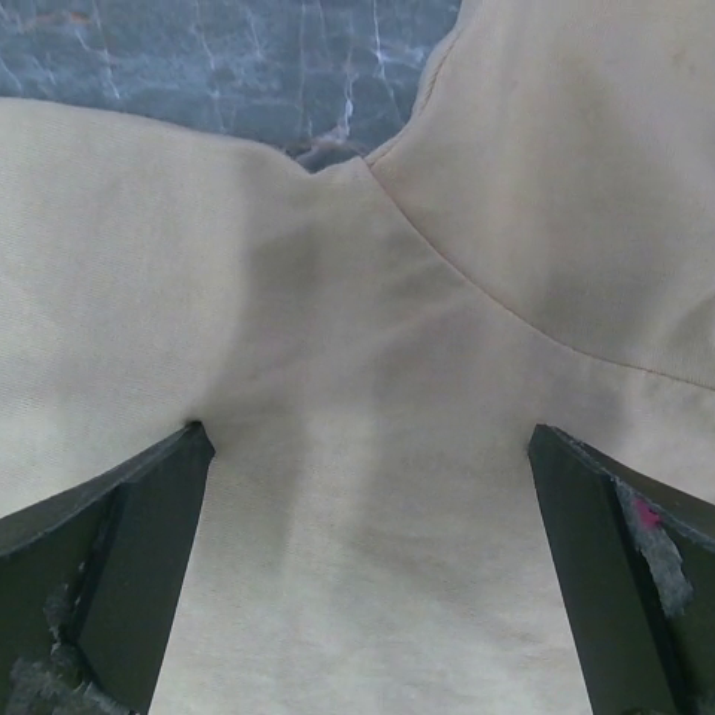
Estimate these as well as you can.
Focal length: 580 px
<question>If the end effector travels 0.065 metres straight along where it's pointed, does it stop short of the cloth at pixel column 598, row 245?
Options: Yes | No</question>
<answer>No</answer>
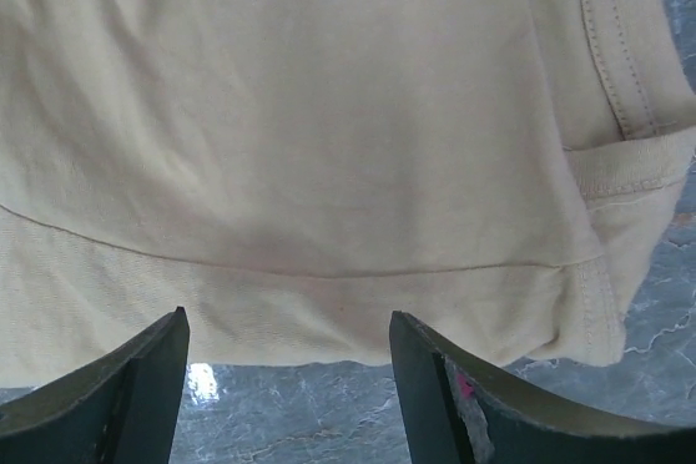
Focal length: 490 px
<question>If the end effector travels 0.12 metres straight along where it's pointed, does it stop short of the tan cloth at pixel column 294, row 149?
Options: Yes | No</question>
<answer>No</answer>
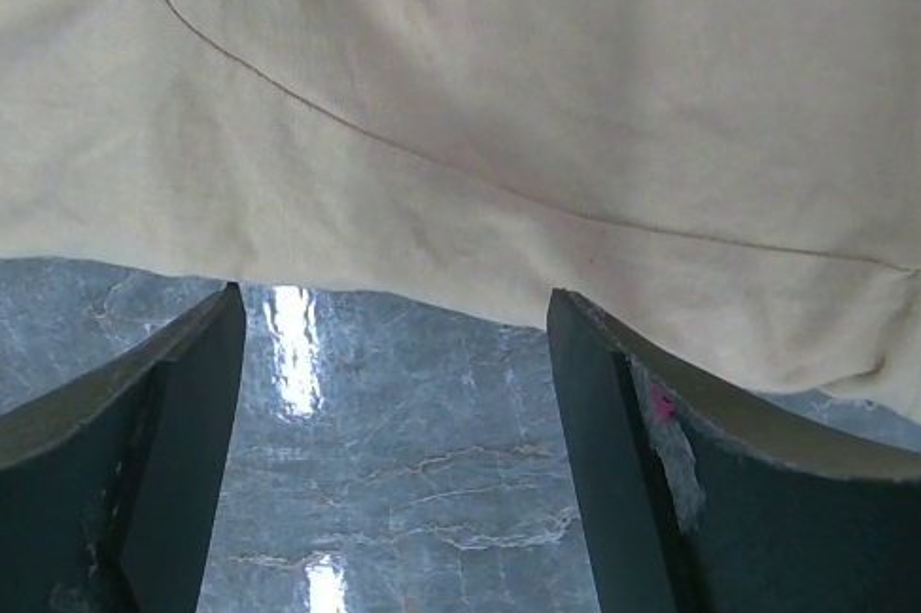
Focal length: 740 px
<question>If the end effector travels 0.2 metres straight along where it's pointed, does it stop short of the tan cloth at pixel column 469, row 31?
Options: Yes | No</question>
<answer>No</answer>
